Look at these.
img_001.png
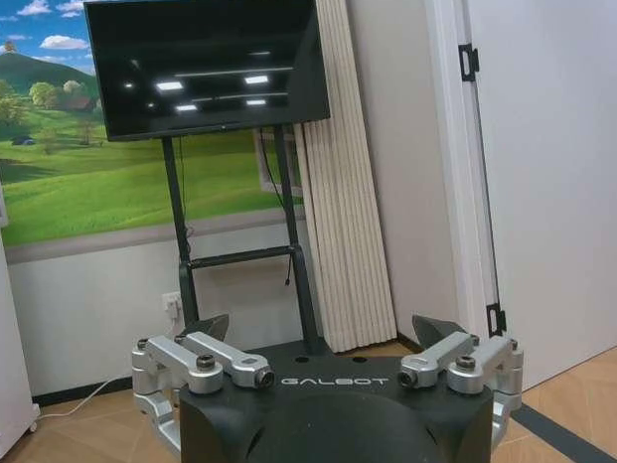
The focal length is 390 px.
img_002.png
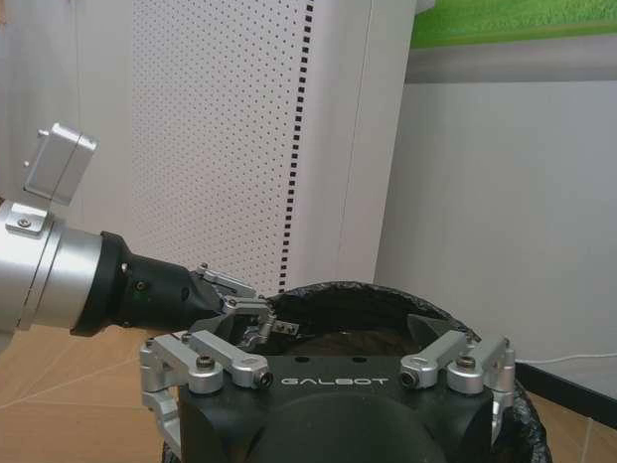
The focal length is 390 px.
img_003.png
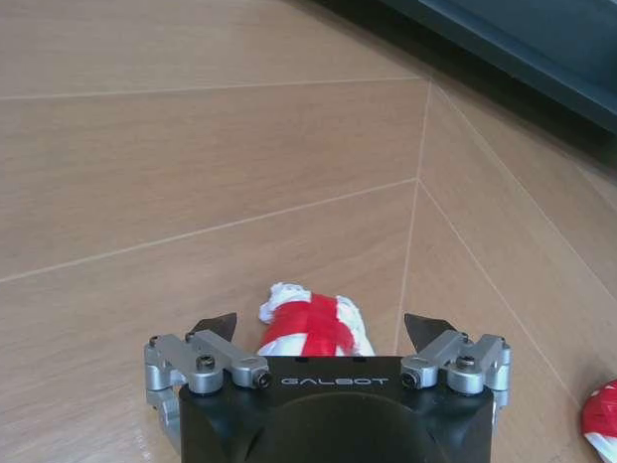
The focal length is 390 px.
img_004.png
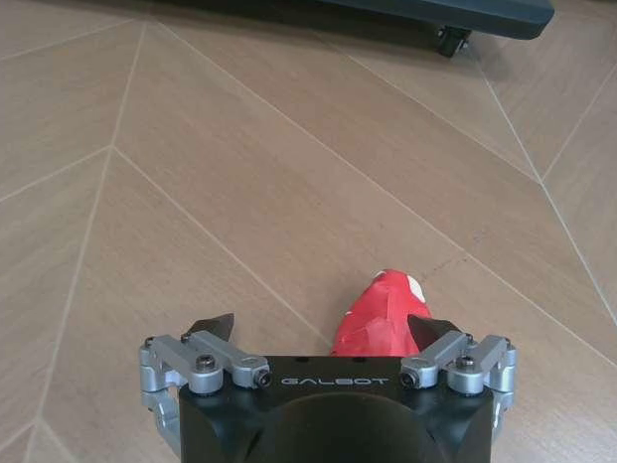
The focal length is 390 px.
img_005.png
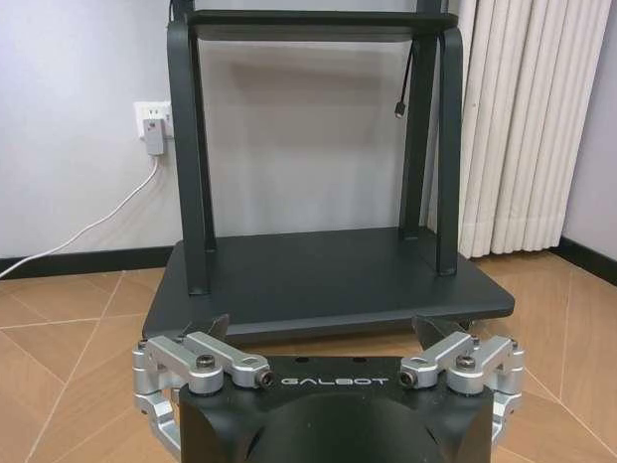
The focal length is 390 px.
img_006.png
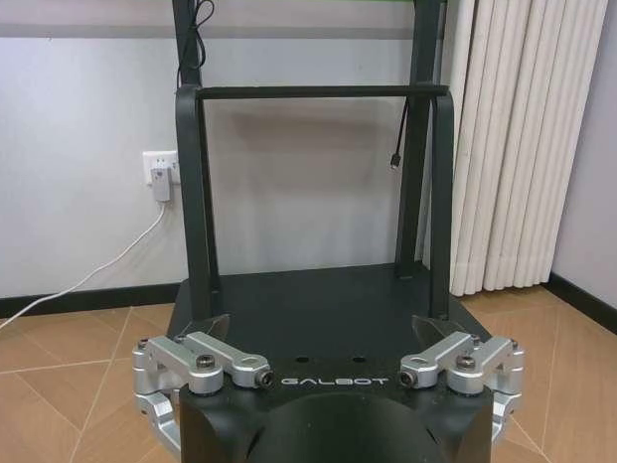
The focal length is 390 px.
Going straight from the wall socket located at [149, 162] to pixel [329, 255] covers 0.56 m.
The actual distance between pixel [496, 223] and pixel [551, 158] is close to 0.22 m.
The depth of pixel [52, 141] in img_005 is 0.91 m.
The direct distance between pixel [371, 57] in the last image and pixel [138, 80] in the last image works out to 0.57 m.
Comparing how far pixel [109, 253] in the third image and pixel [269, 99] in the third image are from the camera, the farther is pixel [269, 99] in the third image.
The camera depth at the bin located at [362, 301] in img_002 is 0.32 m.
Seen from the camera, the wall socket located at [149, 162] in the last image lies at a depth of 0.97 m.
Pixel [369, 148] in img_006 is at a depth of 1.08 m.
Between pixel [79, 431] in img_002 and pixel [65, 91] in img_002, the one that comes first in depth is pixel [79, 431] in img_002.
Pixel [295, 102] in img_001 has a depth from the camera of 1.74 m.
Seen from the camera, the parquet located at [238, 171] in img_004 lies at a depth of 0.32 m.
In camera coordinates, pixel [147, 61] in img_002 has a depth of 0.83 m.
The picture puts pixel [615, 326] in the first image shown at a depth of 1.67 m.
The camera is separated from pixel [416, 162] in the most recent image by 0.96 m.
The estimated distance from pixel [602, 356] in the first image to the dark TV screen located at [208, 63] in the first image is 2.07 m.
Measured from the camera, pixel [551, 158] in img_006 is 1.02 m away.
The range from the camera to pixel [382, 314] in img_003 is 0.29 m.
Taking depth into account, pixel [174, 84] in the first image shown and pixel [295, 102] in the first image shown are 0.52 m apart.
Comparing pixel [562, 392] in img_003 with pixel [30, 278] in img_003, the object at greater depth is pixel [562, 392] in img_003.
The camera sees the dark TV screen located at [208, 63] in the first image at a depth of 1.65 m.
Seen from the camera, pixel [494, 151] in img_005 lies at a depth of 0.98 m.
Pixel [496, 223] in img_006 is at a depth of 1.07 m.
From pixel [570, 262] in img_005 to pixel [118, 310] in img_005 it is 1.20 m.
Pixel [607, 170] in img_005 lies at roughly 0.99 m from the camera.
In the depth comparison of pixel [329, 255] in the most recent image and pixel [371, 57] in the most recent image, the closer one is pixel [371, 57] in the most recent image.
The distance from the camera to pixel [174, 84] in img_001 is 1.63 m.
